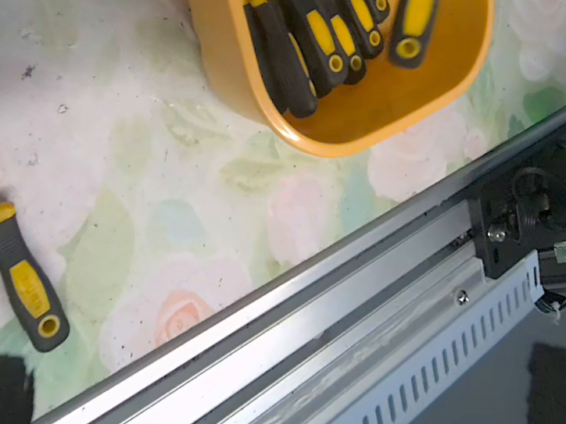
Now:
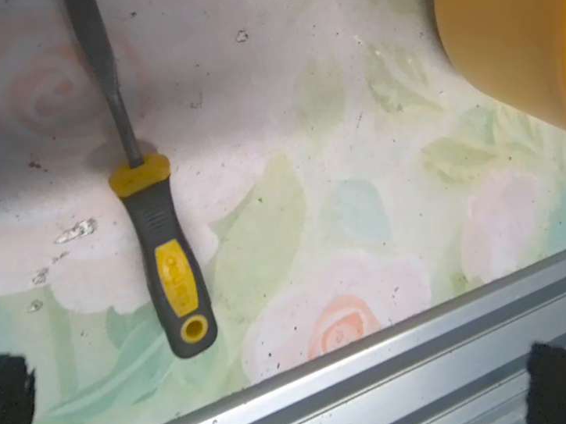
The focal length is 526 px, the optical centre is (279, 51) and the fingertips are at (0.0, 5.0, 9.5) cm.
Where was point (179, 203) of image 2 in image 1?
[28, 236]
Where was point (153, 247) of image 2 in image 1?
[8, 269]
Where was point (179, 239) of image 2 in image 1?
[29, 260]
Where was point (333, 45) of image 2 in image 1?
[135, 105]
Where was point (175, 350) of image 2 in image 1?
[36, 346]
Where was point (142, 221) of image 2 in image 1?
out of view
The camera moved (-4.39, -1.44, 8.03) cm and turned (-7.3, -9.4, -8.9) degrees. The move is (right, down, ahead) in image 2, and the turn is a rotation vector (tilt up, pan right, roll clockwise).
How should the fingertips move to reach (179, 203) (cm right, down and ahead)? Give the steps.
Match in image 1: (28, 236)
Lens distortion: small, but non-square pixels can throw off triangulation
Estimated depth ≈ 15.9 cm
Right of the camera ≈ -3.0 cm
Down from the camera ≈ 4.3 cm
Offset = (right, down, depth) − fingertips = (-3.0, 4.3, 15.9) − (0.0, 5.0, 9.5) = (-3.0, -0.7, 6.4) cm
Between the fingers? no
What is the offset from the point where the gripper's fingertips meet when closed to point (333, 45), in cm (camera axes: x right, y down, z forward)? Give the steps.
Match in image 1: (135, 105)
Lens distortion: small
Corrected for the turn = (135, 105) rotated by (7.3, 9.4, 8.9) degrees = (223, 22)
Disparity in x = 223 − 333 = -110 px
Pixels from centre = 223 − 279 = -56 px
Depth = (focal length × move right − pixels from centre × move ahead) / disparity = (526 × (-4.39) − (-56) × 8.03) / (-110) = (-2309.14 − (-449.68)) / (-110) = -1859.46 / (-110) = 16.9 cm
Right of the camera = (x − centre x) × depth / focal length = (333 − 279) × 16.9 / 526 = 1.7 cm
Down from the camera = (y − centre y) × depth / focal length = (45 − 51) × 16.9 / 526 = -0.2 cm
Offset = (right, down, depth) − fingertips = (1.7, -0.2, 16.9) − (0.0, 5.0, 9.5) = (1.7, -5.2, 7.4) cm
Between the fingers? no
